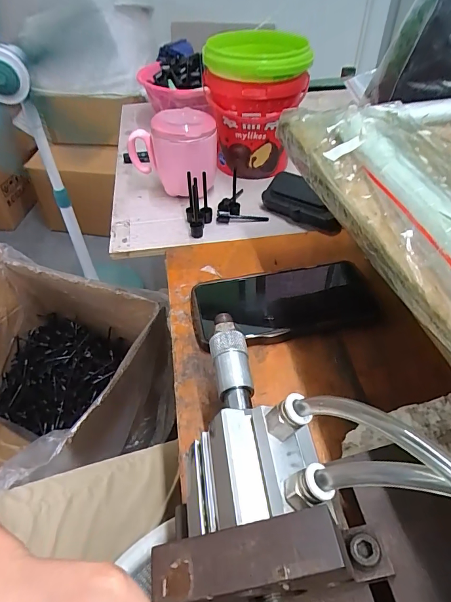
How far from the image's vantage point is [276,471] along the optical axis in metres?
0.163

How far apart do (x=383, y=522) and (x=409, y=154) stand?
0.210 m

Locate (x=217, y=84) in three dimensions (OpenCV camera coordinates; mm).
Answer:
(-10, -266, 461)

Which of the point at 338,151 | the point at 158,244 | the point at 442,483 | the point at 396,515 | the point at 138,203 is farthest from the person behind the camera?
the point at 138,203

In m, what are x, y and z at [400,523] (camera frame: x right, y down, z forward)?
(0.086, 0.109, 0.183)

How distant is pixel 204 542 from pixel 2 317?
95.7 cm

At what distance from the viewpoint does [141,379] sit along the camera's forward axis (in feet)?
2.251

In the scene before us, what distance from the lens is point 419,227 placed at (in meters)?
0.184

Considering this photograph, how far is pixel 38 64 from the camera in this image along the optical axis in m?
1.563

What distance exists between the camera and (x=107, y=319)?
0.907 m

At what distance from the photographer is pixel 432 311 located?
16.1 cm

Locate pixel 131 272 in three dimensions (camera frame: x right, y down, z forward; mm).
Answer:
(-382, -116, 1524)

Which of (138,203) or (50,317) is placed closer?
(138,203)

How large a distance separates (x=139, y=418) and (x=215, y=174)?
0.491m

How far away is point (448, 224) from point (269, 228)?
293mm

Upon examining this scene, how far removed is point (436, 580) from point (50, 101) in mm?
1635

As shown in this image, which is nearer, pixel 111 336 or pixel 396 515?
pixel 396 515

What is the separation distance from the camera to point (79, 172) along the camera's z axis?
1.494 metres

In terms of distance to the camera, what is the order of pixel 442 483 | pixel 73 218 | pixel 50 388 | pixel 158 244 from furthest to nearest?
pixel 73 218, pixel 50 388, pixel 158 244, pixel 442 483

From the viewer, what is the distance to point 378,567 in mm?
160

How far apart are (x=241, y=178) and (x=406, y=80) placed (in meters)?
0.229

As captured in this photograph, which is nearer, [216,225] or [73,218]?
[216,225]

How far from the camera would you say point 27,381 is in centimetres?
93.1
